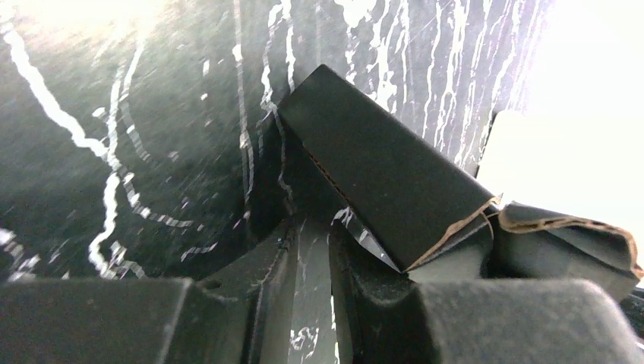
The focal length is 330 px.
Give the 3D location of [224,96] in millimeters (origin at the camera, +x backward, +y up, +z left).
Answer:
(-106, 29, 30)

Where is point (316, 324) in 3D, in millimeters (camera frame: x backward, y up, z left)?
(-200, -85, 0)

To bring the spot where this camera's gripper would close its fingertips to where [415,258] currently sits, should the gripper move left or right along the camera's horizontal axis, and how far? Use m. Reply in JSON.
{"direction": "right", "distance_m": 0.027}

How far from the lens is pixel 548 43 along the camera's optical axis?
1.714ft

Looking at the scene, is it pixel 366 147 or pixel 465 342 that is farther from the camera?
pixel 366 147

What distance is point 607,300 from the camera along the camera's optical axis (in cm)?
3.2

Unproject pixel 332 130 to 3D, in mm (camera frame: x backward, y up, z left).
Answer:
(-107, 18, -5)

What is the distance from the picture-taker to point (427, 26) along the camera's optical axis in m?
0.20

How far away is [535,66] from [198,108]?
0.57 m

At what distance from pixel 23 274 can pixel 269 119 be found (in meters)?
0.08

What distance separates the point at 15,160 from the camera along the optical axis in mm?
71

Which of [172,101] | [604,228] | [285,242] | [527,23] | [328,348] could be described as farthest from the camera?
[527,23]

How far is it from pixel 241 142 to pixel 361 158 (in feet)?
0.15

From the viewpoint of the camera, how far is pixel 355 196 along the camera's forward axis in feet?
0.31

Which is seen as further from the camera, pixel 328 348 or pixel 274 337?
pixel 328 348

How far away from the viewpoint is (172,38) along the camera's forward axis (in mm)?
88

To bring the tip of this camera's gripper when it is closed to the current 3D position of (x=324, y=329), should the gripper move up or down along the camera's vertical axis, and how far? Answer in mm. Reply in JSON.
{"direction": "down", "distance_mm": 75}

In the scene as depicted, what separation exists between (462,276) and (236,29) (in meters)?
0.10

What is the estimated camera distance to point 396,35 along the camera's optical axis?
17.3cm

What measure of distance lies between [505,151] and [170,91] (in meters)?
0.41

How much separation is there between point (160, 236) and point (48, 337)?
7.7cm

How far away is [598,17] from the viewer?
498 millimetres

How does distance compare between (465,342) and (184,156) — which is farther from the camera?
(184,156)

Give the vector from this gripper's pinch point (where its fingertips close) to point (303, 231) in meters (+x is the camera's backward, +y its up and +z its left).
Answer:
(-0.012, -0.005, 0.004)

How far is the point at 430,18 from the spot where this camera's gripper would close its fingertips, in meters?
0.15

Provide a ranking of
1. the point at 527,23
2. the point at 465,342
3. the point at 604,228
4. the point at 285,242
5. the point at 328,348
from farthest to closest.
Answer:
the point at 527,23 > the point at 328,348 > the point at 285,242 > the point at 604,228 > the point at 465,342

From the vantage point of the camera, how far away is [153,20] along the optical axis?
0.08 meters
